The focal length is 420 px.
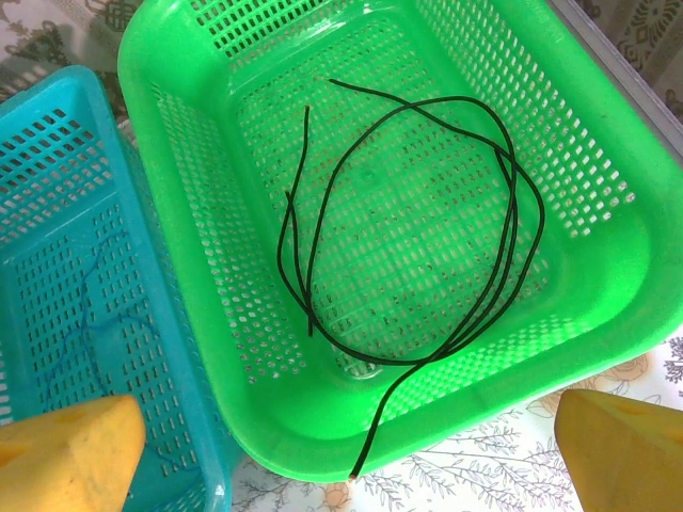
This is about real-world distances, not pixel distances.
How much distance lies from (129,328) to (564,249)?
0.358m

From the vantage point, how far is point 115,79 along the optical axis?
40.5 centimetres

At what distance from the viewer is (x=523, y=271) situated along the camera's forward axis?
0.945 feet

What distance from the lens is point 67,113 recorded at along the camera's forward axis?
0.335 meters

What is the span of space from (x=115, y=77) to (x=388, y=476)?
1.417ft

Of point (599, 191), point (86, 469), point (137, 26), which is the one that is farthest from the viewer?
point (137, 26)

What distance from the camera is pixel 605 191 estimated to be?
0.770 feet

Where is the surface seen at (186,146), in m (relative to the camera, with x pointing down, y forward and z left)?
(-0.084, 0.319, 0.122)

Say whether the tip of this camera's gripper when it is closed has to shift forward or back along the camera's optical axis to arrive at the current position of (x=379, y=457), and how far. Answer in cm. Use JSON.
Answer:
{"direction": "forward", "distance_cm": 10.8}

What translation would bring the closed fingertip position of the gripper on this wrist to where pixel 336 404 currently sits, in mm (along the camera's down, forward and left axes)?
(64, 184, 6)

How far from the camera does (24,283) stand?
16.17 inches

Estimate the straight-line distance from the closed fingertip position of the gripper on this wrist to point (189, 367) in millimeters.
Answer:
166

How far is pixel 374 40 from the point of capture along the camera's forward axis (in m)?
0.368

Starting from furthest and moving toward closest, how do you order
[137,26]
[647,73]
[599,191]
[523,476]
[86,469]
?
[647,73] > [137,26] > [523,476] > [599,191] > [86,469]

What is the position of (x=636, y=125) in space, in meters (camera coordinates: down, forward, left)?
(-0.065, 0.206, -0.146)

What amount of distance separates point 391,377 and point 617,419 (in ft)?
0.759

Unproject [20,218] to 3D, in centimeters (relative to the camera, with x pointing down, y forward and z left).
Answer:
(-3.6, 39.9, 31.4)

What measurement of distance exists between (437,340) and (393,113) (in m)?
0.185

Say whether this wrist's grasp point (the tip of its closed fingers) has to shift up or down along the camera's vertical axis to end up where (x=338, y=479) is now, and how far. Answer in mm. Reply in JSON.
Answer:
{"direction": "down", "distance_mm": 75}

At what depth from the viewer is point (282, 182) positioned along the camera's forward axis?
359mm

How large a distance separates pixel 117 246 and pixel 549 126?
0.375 meters

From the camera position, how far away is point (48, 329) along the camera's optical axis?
15.36 inches

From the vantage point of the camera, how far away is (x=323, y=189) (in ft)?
1.142

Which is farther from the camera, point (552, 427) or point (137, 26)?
point (137, 26)

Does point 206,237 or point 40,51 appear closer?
point 206,237

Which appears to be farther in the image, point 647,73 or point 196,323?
point 647,73

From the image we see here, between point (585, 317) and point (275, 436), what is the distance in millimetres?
182
